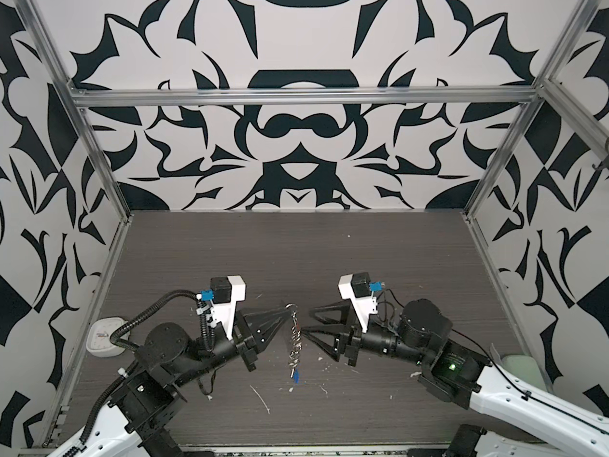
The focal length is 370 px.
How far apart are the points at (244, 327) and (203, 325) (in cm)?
6.3
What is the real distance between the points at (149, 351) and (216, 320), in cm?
10.6
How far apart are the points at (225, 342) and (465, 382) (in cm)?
35.6
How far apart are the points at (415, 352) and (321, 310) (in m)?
0.169
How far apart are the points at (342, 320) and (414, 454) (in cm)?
36.6
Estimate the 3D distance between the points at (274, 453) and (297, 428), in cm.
6.9
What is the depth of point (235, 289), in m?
0.527
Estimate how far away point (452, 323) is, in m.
0.521
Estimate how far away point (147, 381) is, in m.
0.537
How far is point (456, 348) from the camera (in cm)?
57.4
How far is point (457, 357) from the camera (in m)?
0.558
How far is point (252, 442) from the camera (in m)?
0.787
